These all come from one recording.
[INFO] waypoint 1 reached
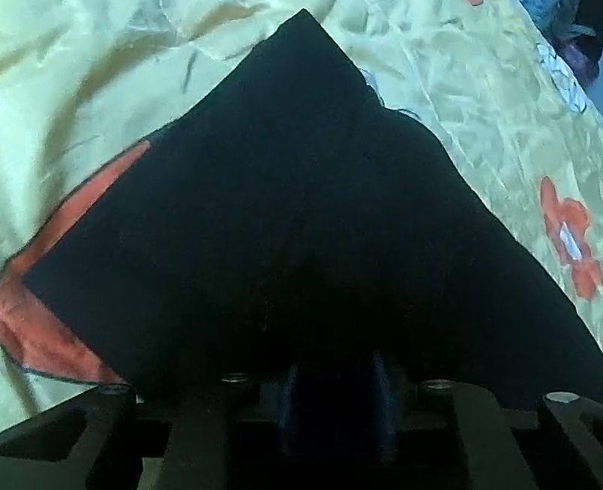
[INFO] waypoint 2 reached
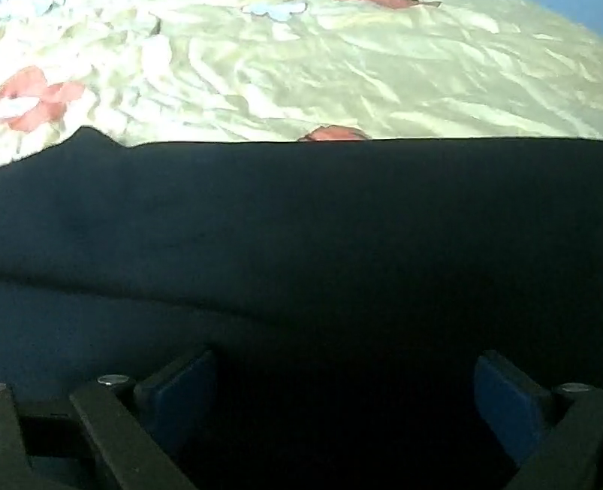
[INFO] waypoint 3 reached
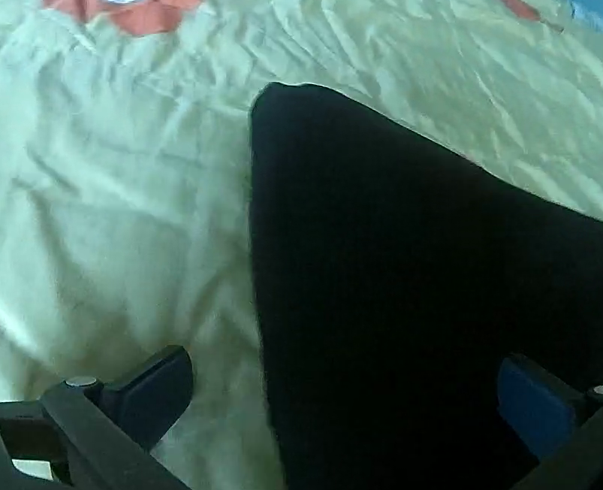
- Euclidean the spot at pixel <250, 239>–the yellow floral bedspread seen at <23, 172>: 8 centimeters
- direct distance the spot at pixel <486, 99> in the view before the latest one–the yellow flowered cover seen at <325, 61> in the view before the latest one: 12 centimeters
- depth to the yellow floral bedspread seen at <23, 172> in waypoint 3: 16 centimeters
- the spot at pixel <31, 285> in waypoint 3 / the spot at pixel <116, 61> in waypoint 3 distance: 12 centimeters
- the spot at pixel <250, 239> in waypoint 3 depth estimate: 18 centimeters
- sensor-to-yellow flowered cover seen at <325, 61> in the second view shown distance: 39 centimeters
